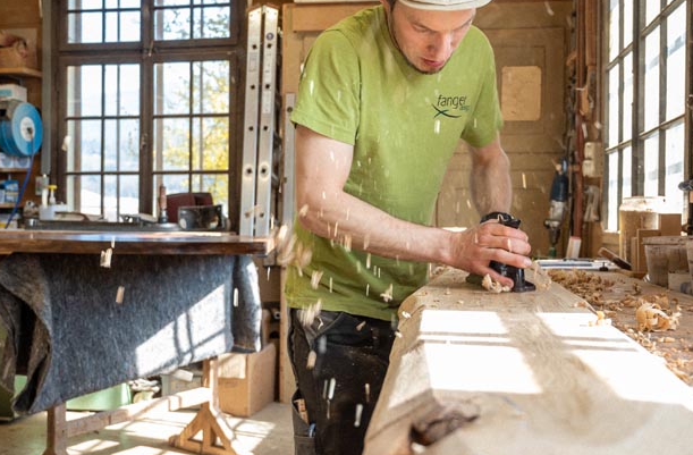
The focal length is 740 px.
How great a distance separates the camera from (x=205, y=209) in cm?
504

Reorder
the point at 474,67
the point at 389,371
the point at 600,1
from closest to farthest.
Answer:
the point at 389,371, the point at 474,67, the point at 600,1

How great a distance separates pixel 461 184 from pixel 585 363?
13.4ft

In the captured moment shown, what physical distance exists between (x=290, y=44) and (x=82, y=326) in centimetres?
267

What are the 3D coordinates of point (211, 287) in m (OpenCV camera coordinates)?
(-0.63, 0.28, 3.51)

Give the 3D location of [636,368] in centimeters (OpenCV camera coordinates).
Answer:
(30, 15, 75)

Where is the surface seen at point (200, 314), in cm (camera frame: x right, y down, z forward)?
(-67, 40, 344)

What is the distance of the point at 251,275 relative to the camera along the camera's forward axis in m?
3.72

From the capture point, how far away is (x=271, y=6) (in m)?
5.06

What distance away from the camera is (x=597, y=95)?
4256mm

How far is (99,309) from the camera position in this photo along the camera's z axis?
3.03 metres

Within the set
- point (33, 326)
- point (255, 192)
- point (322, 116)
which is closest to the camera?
point (322, 116)

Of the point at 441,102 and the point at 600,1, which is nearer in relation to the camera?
the point at 441,102

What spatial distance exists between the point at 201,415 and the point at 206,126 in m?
2.76

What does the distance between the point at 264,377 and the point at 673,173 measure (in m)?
2.72

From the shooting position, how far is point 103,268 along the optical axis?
307 cm

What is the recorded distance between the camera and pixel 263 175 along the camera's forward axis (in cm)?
499

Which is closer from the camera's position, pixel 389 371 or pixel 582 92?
pixel 389 371

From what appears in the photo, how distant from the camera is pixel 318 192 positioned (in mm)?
1420

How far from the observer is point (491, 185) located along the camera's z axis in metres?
1.96

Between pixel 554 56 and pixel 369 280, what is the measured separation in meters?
3.67

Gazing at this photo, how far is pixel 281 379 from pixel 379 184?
3.28 meters

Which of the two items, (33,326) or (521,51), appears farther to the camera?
(521,51)
